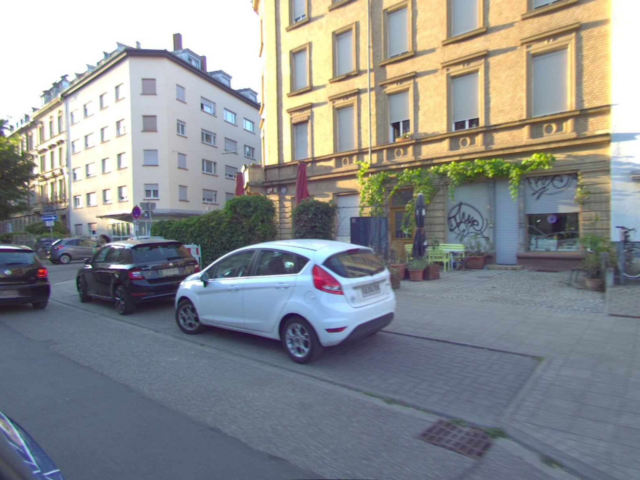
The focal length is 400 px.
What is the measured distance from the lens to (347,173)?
1843cm

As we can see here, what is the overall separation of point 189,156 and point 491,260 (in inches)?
1170

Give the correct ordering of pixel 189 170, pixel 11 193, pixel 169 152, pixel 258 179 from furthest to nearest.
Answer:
pixel 189 170 > pixel 169 152 > pixel 11 193 > pixel 258 179

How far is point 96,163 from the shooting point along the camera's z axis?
1523 inches

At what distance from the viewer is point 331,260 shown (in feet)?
16.2

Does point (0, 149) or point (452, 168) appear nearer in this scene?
point (452, 168)

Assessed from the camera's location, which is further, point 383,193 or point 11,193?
point 11,193

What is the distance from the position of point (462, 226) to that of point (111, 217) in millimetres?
30521

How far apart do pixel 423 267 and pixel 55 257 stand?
21.9m

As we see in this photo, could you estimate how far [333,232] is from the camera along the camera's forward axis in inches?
422

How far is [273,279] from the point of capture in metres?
5.20

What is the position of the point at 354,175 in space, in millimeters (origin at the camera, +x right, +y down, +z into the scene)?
(1624, -2897, 18392)

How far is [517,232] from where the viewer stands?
14.0 meters

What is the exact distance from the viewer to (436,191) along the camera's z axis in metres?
15.7

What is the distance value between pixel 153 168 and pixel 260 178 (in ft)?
51.8

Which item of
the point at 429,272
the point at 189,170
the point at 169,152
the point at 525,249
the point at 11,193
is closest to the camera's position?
the point at 429,272

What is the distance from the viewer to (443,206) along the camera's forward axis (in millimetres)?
15600

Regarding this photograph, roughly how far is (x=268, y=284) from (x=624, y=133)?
40.1 feet

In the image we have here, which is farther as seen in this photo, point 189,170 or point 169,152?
point 189,170

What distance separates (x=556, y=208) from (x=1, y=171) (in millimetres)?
32268

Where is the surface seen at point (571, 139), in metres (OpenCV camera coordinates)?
(8.03, -3.11, 12.42)

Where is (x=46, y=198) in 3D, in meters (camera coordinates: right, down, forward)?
(-32.56, -4.83, 48.98)

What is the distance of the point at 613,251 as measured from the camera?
9.41 metres
